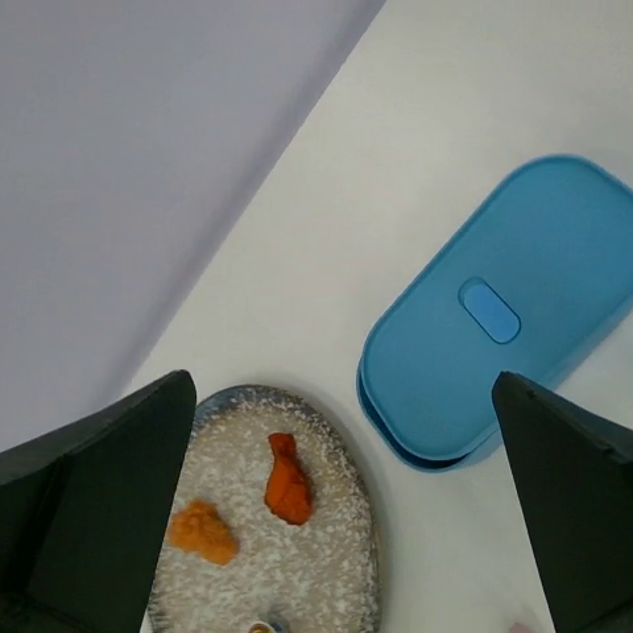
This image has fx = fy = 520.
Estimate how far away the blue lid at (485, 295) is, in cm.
31.0
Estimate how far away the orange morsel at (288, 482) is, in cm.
40.0
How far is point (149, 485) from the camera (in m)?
0.116
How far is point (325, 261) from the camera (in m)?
0.446
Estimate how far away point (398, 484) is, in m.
0.366
